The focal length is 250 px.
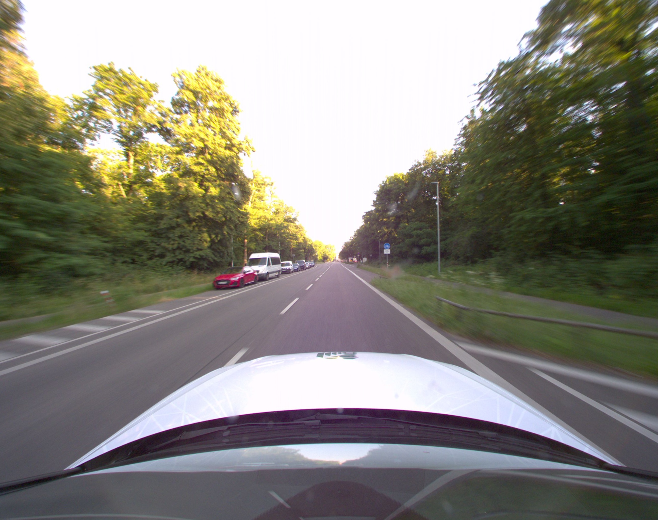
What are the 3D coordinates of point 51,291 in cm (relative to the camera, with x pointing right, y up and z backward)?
(-1347, -156, -1175)

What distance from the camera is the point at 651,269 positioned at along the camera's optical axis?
26.2ft

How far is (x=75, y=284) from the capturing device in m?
12.2

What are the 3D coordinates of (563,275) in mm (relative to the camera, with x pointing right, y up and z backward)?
(10068, -718, -10795)

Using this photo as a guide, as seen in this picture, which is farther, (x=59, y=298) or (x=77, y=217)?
(x=77, y=217)

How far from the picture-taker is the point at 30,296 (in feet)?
34.0

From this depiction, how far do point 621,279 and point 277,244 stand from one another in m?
49.5

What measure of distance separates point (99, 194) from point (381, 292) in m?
22.9

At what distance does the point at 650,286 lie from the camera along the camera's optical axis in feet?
25.2

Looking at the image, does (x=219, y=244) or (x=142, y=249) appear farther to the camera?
(x=219, y=244)

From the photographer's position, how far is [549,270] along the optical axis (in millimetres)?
11676

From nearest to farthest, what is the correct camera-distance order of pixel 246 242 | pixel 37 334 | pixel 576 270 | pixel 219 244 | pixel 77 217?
pixel 37 334
pixel 576 270
pixel 77 217
pixel 219 244
pixel 246 242

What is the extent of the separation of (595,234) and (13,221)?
2681cm

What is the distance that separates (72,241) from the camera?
43.0 ft

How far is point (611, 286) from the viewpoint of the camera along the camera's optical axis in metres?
8.77

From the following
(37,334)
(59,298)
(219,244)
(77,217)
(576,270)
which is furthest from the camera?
(219,244)

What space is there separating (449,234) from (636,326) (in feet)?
86.9

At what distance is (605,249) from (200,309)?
18462 millimetres

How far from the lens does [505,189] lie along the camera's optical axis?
1445 centimetres

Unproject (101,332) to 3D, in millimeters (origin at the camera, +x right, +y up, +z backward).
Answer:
(-5564, -1744, -5894)

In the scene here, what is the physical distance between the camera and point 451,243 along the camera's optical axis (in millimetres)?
24586

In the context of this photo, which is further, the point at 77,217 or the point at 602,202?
the point at 77,217

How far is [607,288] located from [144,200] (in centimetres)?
3298
